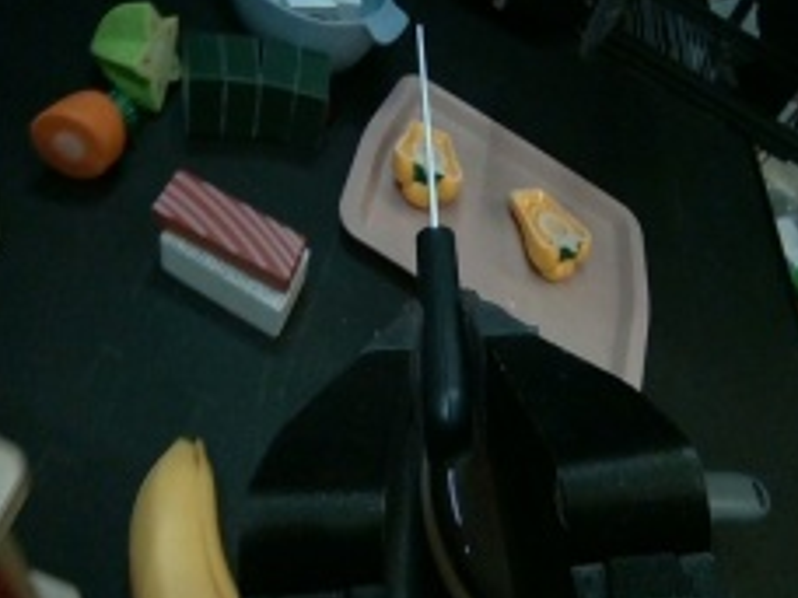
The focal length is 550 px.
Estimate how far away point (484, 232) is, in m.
0.405
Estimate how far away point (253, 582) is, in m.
0.069
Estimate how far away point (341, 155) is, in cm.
39.3
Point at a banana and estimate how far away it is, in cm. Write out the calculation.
Position in the image: (183, 585)
Endpoints: (131, 559), (225, 559)
Span in the image = 225 - 131 = 94 px
Actual span: about 3.5 cm
Distance from the camera = focal length * actual span / span in the image = 550 * 3.5 / 94 = 20.5 cm
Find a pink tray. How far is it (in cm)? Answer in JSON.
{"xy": [600, 312], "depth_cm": 40.4}
